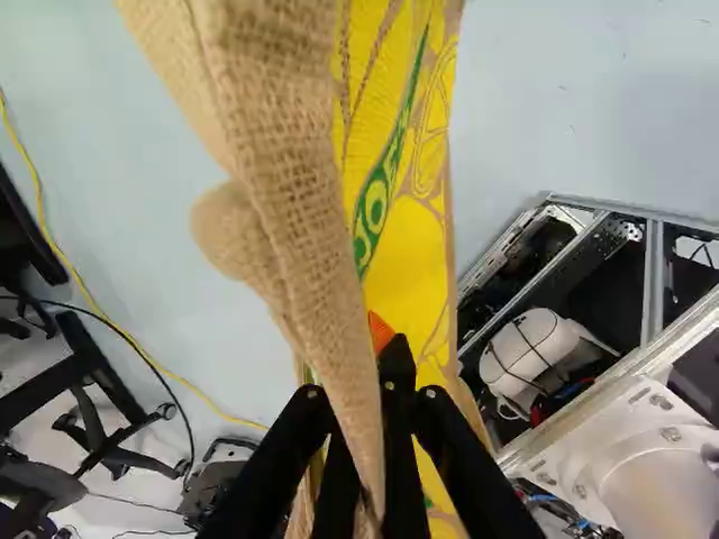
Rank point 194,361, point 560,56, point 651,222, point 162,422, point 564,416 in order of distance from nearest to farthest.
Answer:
point 564,416, point 651,222, point 560,56, point 194,361, point 162,422

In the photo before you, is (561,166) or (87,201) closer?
(561,166)

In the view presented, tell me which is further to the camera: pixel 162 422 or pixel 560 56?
pixel 162 422

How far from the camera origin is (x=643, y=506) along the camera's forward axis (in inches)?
10.31

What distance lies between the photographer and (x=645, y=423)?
284 mm

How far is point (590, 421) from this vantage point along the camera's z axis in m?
0.292

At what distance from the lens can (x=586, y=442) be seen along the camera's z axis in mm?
300

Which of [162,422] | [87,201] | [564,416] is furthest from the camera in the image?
[162,422]

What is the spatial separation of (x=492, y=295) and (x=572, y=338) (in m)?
0.335

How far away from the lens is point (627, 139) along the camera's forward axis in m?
0.656

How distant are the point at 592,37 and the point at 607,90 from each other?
12.1cm

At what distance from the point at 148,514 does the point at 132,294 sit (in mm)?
1550

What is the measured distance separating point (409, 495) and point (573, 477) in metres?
0.372

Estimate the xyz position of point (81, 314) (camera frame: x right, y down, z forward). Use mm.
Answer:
(-1146, 134, 1039)

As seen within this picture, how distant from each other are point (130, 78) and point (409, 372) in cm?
107.3

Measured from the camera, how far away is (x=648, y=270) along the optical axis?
1.082 feet

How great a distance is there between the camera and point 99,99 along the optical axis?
0.740 m

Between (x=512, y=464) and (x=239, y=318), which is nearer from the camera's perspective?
(x=512, y=464)

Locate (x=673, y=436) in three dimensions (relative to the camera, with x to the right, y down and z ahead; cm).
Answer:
(33.3, 17.1, 28.3)

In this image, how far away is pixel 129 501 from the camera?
60.12 inches

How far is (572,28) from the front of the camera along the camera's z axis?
589 millimetres

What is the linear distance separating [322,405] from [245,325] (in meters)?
0.960

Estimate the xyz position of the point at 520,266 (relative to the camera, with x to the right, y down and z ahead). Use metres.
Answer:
(0.386, -0.037, 0.692)
